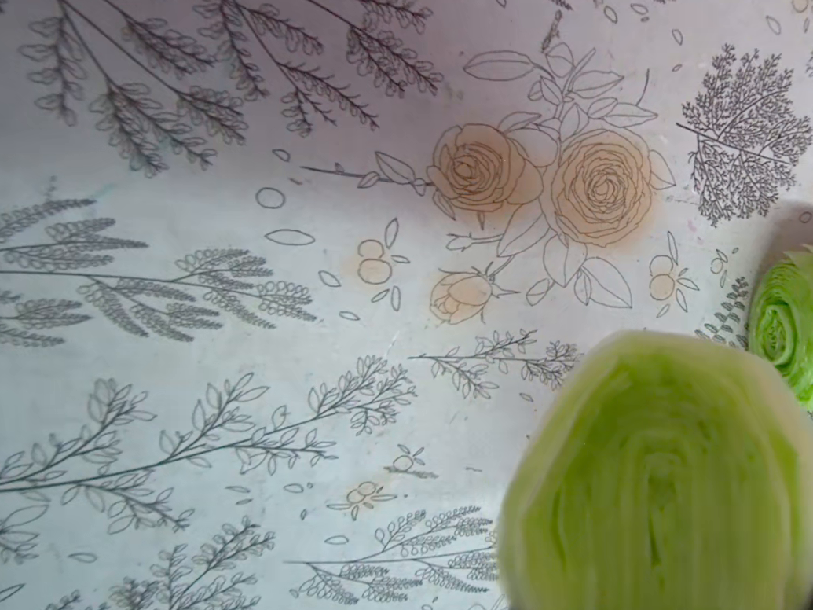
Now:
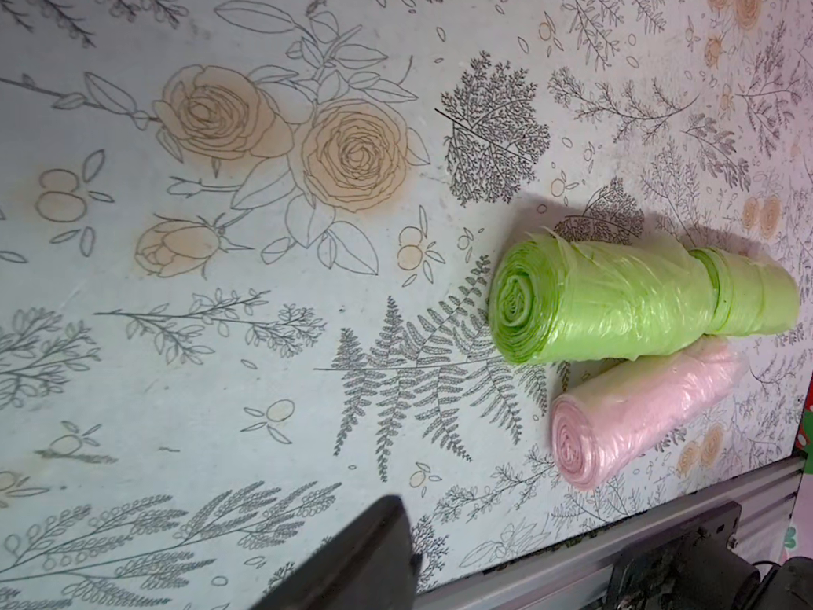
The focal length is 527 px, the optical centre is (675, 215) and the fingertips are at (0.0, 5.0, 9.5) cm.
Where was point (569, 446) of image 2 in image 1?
out of view
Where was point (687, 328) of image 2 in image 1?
out of view
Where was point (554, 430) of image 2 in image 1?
out of view
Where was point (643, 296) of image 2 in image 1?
out of view
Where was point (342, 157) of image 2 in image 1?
[589, 192]
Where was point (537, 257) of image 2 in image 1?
[799, 286]
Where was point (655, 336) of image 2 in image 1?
out of view
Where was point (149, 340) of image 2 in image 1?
[449, 378]
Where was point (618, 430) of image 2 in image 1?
out of view
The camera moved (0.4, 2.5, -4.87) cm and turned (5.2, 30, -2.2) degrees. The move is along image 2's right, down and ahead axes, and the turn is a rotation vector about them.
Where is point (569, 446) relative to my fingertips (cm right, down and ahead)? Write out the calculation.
Same point in image 1: out of view, so can't triangulate
Depth by eye ~ 29.1 cm
Right of the camera ~ -5.8 cm
Down from the camera ~ 11.9 cm
Offset = (right, down, depth) - fingertips = (-5.8, 11.9, 29.1) - (0.0, 5.0, 9.5) = (-5.8, 6.9, 19.6) cm
Between the fingers? no
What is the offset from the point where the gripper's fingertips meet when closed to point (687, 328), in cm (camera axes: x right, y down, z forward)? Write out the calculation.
Same point in image 1: out of view, so can't triangulate
Depth by eye ~ 31.1 cm
Right of the camera ~ 0.7 cm
Down from the camera ~ 6.3 cm
Offset = (right, down, depth) - fingertips = (0.7, 6.3, 31.1) - (0.0, 5.0, 9.5) = (0.7, 1.3, 21.6) cm
Between the fingers? no
